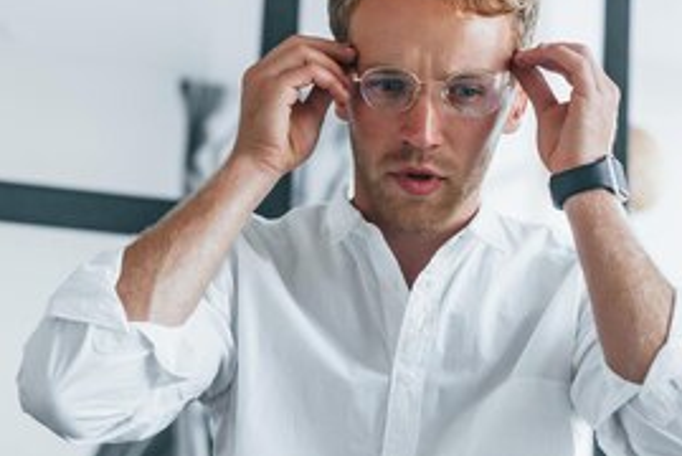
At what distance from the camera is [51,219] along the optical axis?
320cm

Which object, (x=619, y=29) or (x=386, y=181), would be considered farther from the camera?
(x=619, y=29)

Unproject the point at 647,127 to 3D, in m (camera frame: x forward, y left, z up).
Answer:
(7.76, -1.31, 0.43)

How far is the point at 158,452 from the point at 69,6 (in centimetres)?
81

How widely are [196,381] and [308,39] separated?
0.36 metres

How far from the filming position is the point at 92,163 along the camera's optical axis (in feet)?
10.7

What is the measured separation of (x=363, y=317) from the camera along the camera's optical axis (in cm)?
184

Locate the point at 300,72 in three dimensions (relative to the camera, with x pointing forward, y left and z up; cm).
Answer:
(177, 4, 15)

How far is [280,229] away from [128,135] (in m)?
1.41

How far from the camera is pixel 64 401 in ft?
5.42

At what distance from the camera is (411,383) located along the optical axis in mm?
1758

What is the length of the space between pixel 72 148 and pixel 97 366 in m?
1.63

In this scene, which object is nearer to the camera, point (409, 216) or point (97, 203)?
point (409, 216)

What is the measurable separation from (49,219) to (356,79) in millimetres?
1548

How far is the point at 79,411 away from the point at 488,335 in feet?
1.33

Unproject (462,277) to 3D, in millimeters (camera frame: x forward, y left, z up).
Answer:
(1822, -122, -49)

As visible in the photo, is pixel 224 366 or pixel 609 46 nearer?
pixel 224 366

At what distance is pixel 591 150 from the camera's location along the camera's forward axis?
1746 millimetres

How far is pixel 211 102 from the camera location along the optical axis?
332 centimetres

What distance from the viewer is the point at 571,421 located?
1.75 meters

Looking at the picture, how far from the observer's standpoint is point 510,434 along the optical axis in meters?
1.72
